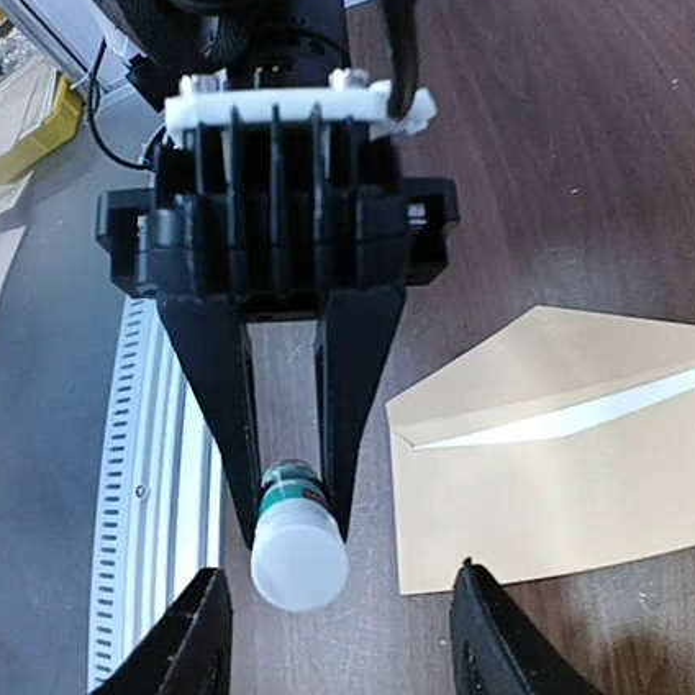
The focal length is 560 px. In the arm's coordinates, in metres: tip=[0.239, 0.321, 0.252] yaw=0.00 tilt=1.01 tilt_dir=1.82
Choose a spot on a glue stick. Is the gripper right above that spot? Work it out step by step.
Glue stick: at (300, 564)
Going straight down, the gripper lands at: (358, 596)
Gap right in the picture ≈ -0.011 m
Gap up in the picture ≈ 0.007 m
Picture right, in the arm's axes = (cos(yaw), sin(yaw)) = (cos(0.00), sin(0.00)) = (1.000, 0.000)
Picture up, in the arm's axes = (-sin(yaw), cos(yaw)) = (0.000, 1.000)
Move = gap right × picture right + gap up × picture up = -0.011 × (1.000, 0.000) + 0.007 × (0.000, 1.000) = (-0.011, 0.007) m
New position = tip + move = (0.239, 0.321) + (-0.011, 0.007) = (0.228, 0.328) m
Distance to move = √((-0.011)² + 0.007²) = 0.013 m
Lined up (within 0.02 m)? 0.013 < 0.02, so yes
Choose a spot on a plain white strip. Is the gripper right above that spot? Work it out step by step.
Plain white strip: at (563, 423)
Going straight down, the gripper lands at: (358, 596)
Gap right in the picture ≈ 0.050 m
Gap up in the picture ≈ 0.096 m
Picture right, in the arm's axes = (cos(yaw), sin(yaw)) = (cos(0.00), sin(0.00)) = (1.000, 0.000)
Picture up, in the arm's axes = (-sin(yaw), cos(yaw)) = (0.000, 1.000)
Move = gap right × picture right + gap up × picture up = 0.050 × (1.000, 0.000) + 0.096 × (0.000, 1.000) = (0.050, 0.096) m
New position = tip + move = (0.239, 0.321) + (0.050, 0.096) = (0.289, 0.417) m
Distance to move = √(0.050² + 0.096²) = 0.108 m
Lined up (within 0.02 m)? 0.108 ≥ 0.02, so no
